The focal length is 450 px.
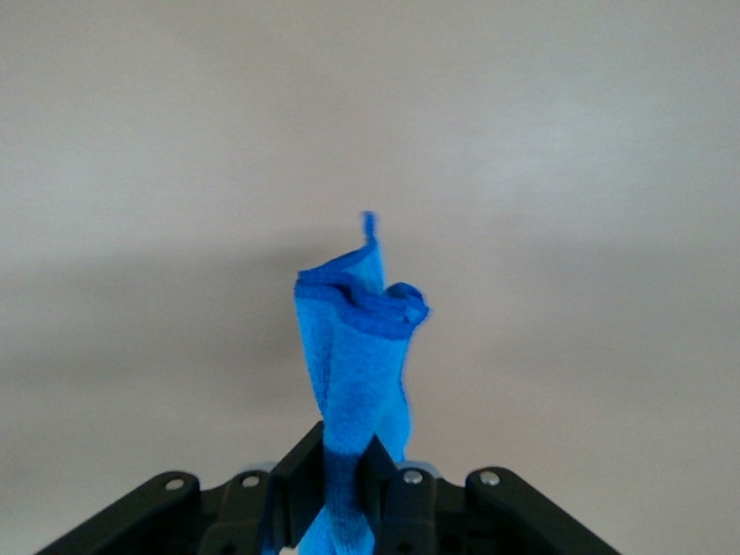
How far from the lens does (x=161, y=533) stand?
0.096 metres

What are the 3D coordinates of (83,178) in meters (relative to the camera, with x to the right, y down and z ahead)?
(-0.314, -0.109, 0.482)

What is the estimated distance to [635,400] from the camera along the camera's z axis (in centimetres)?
47.1

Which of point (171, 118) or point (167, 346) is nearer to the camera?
point (171, 118)

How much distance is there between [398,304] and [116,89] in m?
0.475

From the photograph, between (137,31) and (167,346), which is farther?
(167,346)

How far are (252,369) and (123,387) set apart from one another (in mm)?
163

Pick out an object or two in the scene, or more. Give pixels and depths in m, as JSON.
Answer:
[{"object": "towel", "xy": [354, 347], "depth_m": 0.127}]

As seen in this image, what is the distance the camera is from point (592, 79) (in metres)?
0.416

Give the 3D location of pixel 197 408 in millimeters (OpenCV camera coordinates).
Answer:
(-207, 152, 524)

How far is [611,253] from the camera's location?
44.7 centimetres

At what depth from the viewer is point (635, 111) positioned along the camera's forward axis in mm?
417

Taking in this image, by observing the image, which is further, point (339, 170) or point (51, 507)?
point (51, 507)

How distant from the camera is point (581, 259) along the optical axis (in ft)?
1.479

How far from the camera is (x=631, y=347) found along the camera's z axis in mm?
461

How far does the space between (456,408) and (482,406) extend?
2.9 centimetres

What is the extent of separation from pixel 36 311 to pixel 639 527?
73.5 cm

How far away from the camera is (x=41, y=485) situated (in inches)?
22.05
